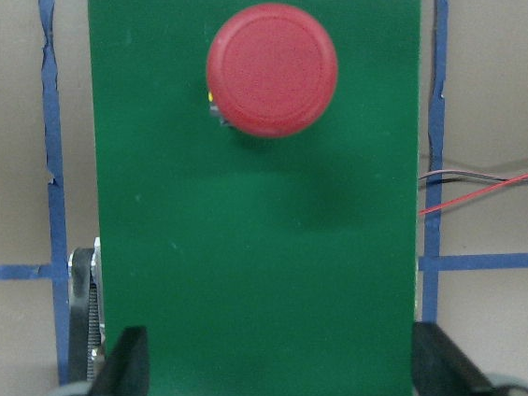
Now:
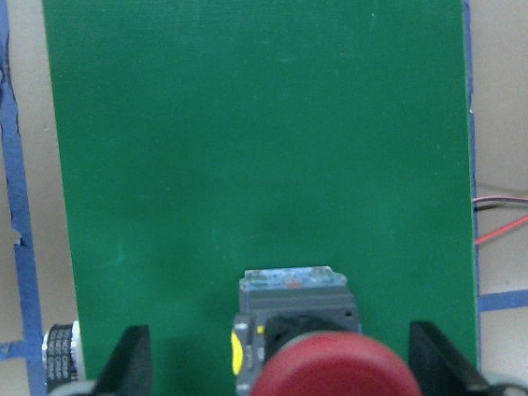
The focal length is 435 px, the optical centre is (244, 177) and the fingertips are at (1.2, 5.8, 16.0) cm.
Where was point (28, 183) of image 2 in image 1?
[62, 133]
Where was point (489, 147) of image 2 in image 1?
[455, 127]
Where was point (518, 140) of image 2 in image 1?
[482, 123]
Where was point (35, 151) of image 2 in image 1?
[69, 106]
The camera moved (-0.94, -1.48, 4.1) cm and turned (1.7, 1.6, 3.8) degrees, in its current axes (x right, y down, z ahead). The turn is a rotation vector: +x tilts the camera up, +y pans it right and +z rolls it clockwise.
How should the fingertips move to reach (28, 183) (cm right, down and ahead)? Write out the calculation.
In image 1: (62, 133)
Lens distortion: small
Corrected for the turn = (62, 133) rotated by (-1.7, -1.6, -3.8) degrees = (46, 158)
Shift in y = 158 − 183 = -25 px
Pixels from centre = 158 − 177 = -19 px
Depth = (focal length × move down − pixels from centre × move ahead) / shift = (435 × (-1.48) − (-19) × 4.1) / (-25) = (-643.8 − (-77.9)) / (-25) = -565.9 / (-25) = 22.6 cm
Right of the camera = (x − centre x) × depth / focal length = (28 − 244) × 22.6 / 435 = -11.2 cm
Down from the camera = (y − centre y) × depth / focal length = (183 − 177) × 22.6 / 435 = 0.3 cm
From the fingertips = (right, down, depth) − fingertips = (-11.2, 0.3, 22.6) − (1.2, 5.8, 16.0) = (-12.4, -5.5, 6.6) cm
Is that point where the fingertips would close? no
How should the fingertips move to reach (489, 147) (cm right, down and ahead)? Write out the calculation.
In image 1: (455, 127)
Lens distortion: small
Corrected for the turn = (455, 127) rotated by (-1.7, -1.6, -3.8) degrees = (436, 127)
Shift in x = 436 − 489 = -53 px
Pixels from centre = 436 − 244 = 192 px
Depth = (focal length × move right − pixels from centre × move ahead) / shift = (435 × (-0.94) − 192 × 4.1) / (-53) = (-408.9 − 787.2) / (-53) = -1196.1 / (-53) = 22.6 cm
Right of the camera = (x − centre x) × depth / focal length = (489 − 244) × 22.6 / 435 = 12.7 cm
Down from the camera = (y − centre y) × depth / focal length = (147 − 177) × 22.6 / 435 = -1.6 cm
From the fingertips = (right, down, depth) − fingertips = (12.7, -1.6, 22.6) − (1.2, 5.8, 16.0) = (11.5, -7.4, 6.6) cm
Is that point where the fingertips would close? no
